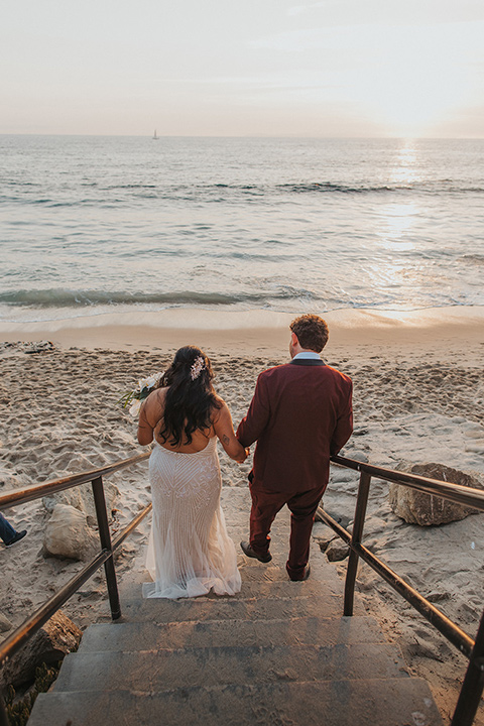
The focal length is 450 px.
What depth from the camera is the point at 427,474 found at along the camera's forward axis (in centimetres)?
363

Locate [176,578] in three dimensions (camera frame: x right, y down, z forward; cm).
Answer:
(-42, 140, 290)

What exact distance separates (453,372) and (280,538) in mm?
5211

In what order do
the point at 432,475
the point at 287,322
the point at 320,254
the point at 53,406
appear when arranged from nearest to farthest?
the point at 432,475 → the point at 53,406 → the point at 287,322 → the point at 320,254

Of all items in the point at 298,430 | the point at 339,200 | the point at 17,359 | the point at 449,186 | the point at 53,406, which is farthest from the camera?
the point at 449,186

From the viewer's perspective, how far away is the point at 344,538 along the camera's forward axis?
2.54 meters

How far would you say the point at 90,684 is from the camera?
1.77 m

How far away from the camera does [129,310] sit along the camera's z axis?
11.5 metres

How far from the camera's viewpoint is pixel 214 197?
31.4m

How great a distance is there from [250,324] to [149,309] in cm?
286

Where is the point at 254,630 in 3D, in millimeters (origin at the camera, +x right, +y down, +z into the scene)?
(59, 1259, 2105)

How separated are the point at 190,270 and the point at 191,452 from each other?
12921 mm

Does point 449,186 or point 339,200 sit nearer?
point 339,200

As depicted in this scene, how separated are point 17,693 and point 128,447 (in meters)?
3.26

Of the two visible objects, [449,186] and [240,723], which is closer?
[240,723]

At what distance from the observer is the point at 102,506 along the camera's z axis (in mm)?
2232

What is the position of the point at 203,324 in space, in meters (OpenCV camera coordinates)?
(-0.91, -0.91, 10.47)

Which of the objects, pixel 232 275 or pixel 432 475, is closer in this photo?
pixel 432 475

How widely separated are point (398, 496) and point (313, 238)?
1784 centimetres

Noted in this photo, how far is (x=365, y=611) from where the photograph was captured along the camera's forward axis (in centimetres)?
255

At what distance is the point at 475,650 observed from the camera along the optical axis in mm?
1212

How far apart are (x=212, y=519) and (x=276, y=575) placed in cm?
65

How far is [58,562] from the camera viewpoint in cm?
343
